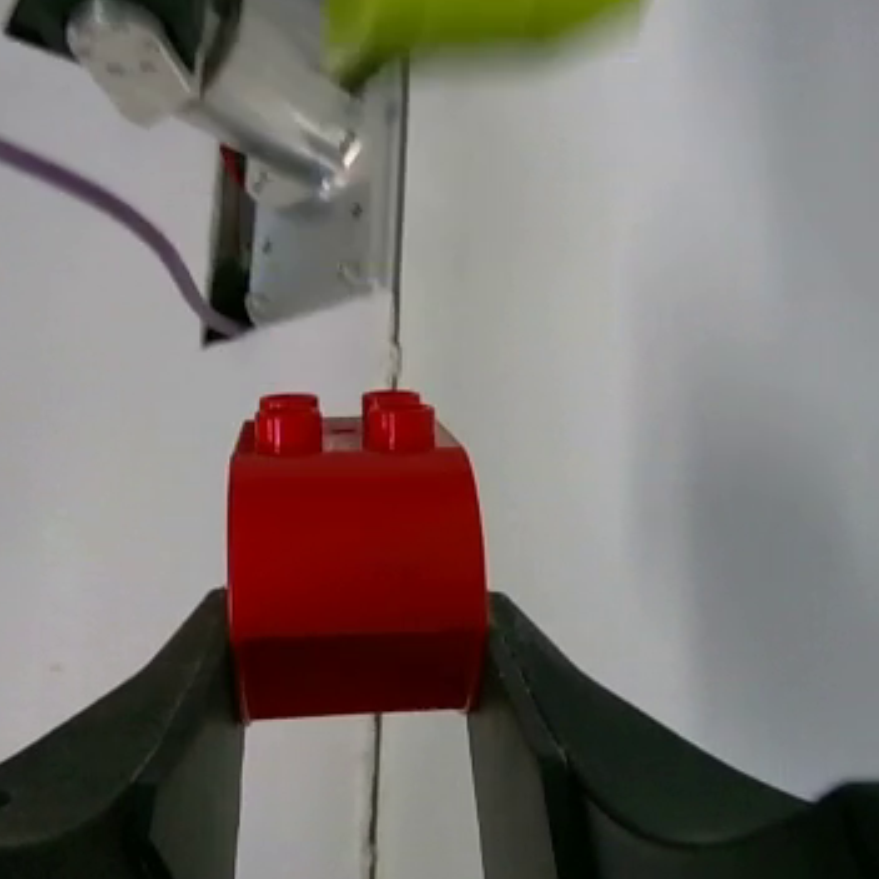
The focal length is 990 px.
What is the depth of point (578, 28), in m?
0.109
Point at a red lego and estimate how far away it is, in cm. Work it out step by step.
Location: (355, 573)
Edge pixels: (228, 560), (480, 545)
Apparent span = √((480 - 228)² + (560 - 545)²) = 252 px
True span ≈ 3.3 cm
Depth = focal length × true span / apparent span = 990 × 3.3 / 252 = 13.0 cm
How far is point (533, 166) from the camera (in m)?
0.383
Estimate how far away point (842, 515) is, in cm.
27.9
